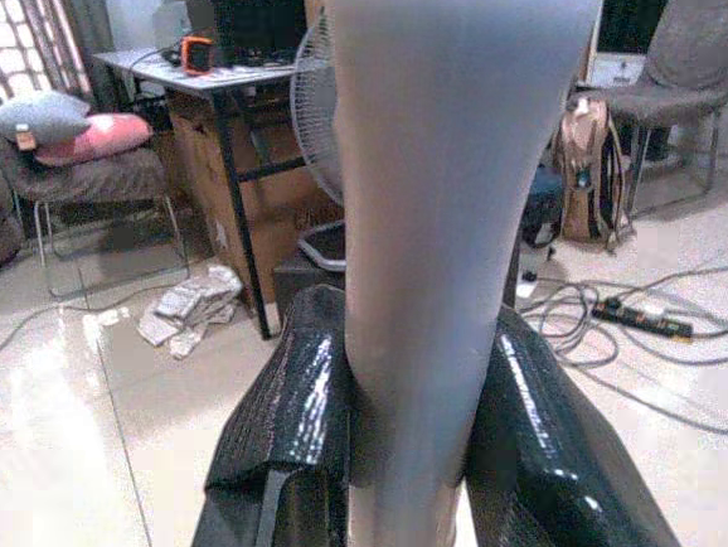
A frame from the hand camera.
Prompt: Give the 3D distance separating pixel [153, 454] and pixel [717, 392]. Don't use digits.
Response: one hundred fifteen centimetres

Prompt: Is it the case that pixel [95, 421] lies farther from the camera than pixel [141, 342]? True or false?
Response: false

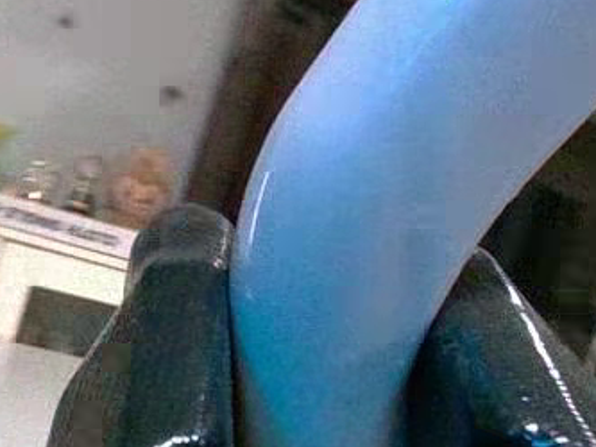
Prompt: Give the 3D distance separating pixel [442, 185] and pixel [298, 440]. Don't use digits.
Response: three centimetres

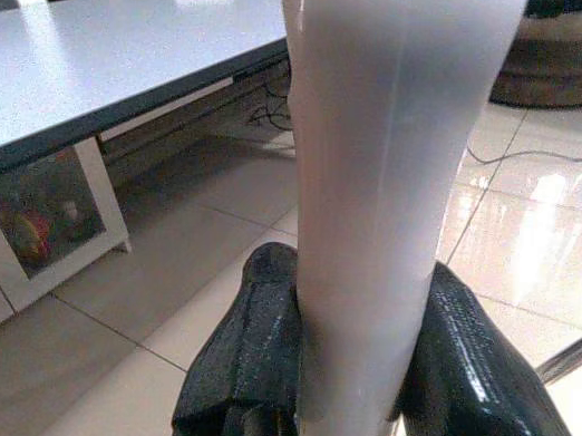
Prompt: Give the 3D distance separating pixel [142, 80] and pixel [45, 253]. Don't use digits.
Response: eighty-two centimetres

